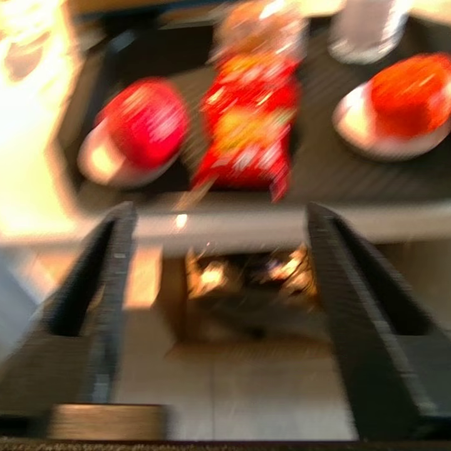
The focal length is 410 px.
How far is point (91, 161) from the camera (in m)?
0.421
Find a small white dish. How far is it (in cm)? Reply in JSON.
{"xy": [104, 166], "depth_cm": 41.1}
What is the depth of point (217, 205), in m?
0.381
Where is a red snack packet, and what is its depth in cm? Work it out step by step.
Location: (416, 88)
Opposite edges: (408, 58), (427, 132)
Size in the image = √((427 - 408)² + (132 - 58)²) = 76 px
Physical size ≈ 7.0 cm
Depth = focal length × physical size / size in the image = 410 × 7.0 / 76 = 37.8 cm
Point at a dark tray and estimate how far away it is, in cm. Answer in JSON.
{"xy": [338, 177], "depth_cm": 38.2}
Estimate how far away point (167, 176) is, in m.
0.406
